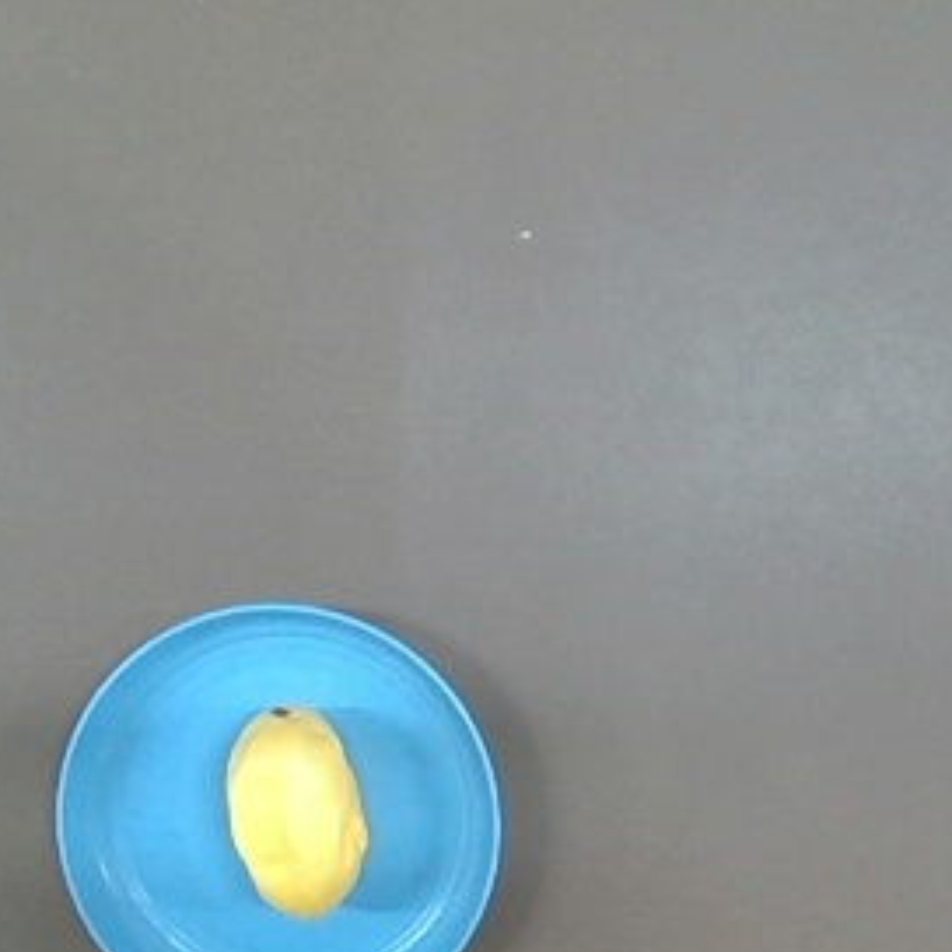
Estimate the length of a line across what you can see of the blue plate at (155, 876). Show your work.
Actual size ≈ 19.6 cm
Opposite edges: (57, 822), (498, 822)
Size in pixels = 498 - 57 = 441 px
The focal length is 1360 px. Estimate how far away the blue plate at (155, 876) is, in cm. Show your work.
Distance from the camera = focal length * actual size / size in pixels = 1360 * 19.6 / 441 = 60.4 cm
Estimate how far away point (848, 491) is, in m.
0.61
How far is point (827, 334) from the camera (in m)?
0.60
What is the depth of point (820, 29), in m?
0.59
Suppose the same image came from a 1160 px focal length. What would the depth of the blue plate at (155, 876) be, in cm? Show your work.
Distance from the camera = focal length * actual size / size in pixels = 1160 * 19.6 / 441 = 51.6 cm
